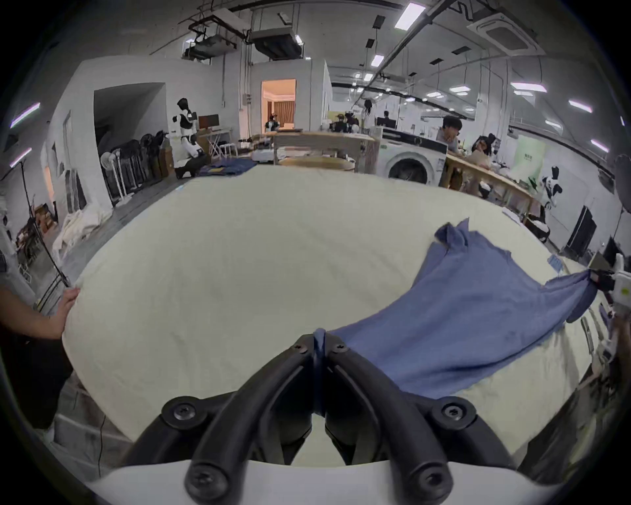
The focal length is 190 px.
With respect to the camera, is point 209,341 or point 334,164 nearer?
point 209,341

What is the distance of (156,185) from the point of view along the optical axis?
8.898 ft

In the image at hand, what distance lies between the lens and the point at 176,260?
1.021 ft

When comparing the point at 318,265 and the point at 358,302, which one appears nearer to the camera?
the point at 358,302

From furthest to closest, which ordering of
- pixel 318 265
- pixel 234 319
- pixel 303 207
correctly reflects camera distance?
pixel 303 207
pixel 318 265
pixel 234 319

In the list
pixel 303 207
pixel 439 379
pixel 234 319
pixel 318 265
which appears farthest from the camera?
pixel 303 207

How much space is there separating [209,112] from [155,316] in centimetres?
612.3

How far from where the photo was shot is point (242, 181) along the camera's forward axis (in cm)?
69.4

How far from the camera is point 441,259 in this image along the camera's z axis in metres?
0.341

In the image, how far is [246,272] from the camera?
11.98 inches

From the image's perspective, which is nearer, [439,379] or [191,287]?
[439,379]

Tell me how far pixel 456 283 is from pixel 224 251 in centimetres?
42.3

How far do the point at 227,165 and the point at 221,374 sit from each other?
90.5cm

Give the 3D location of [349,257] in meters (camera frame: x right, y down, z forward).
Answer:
(0.065, 0.008, 0.352)

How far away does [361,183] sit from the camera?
0.768 m

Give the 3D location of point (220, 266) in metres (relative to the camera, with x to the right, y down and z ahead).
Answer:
(-0.172, 0.024, 0.311)

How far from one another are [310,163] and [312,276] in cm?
159.7

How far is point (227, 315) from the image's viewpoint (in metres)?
0.237

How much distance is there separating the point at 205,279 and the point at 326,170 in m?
0.832

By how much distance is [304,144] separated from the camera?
1.352 meters

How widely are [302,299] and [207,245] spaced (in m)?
0.242

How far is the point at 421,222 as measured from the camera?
504 mm

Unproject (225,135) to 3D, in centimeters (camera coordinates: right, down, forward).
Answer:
(-259.5, -338.4, 432.7)
